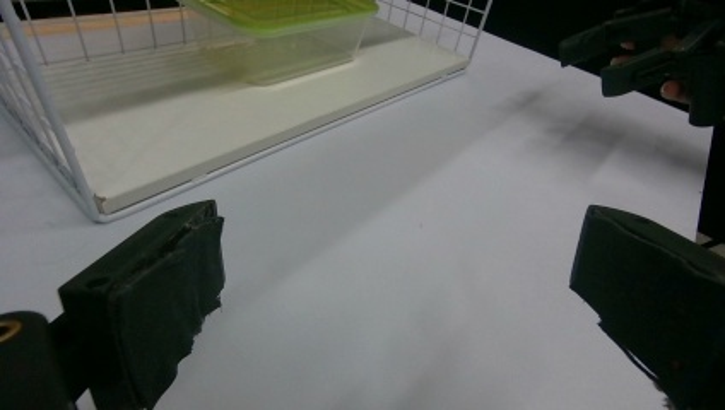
Give me the depth of the surface at (x=696, y=176). [inches]
About 13.3 in.
Who's farther from the camera here, the surface at (x=399, y=292) or the surface at (x=277, y=144)?
The surface at (x=277, y=144).
Depth estimate for the green-lidded box at (x=282, y=35), please. [inches]
About 10.6 in.
Please report the distance between the lens and the surface at (x=354, y=53). [inches]
About 14.1 in.
The surface at (x=630, y=96) vs the surface at (x=518, y=327), which is nearer the lens?
The surface at (x=518, y=327).
